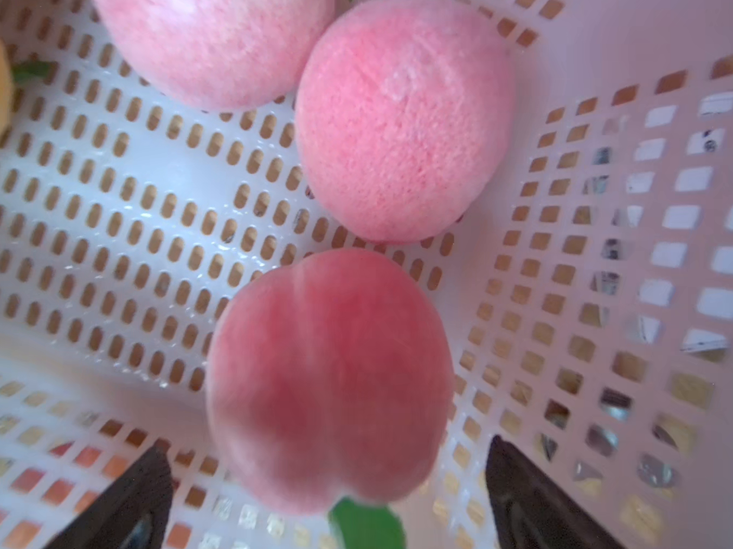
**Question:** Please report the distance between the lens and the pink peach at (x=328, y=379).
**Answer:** 9.6 centimetres.

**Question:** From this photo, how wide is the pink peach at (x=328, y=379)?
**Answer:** 7.3 centimetres.

